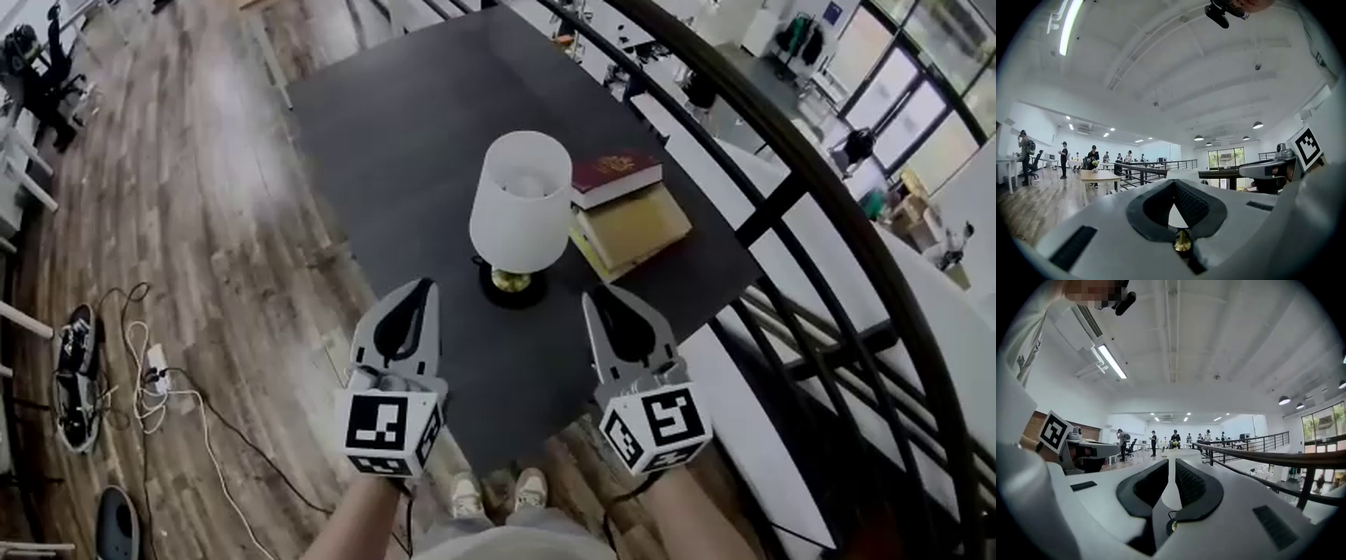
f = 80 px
### Kindly provide the distance between the spot at pixel column 1178, row 99 and the spot at pixel column 1175, row 78. Use m.
Around 1.14 m, point to point.

### From the camera's point of view, which is nearer: the spot at pixel column 1141, row 88 or the spot at pixel column 1151, row 134?
The spot at pixel column 1141, row 88, it seems.

### does the camera sit more than 1 m from the spot at pixel column 1217, row 91
yes

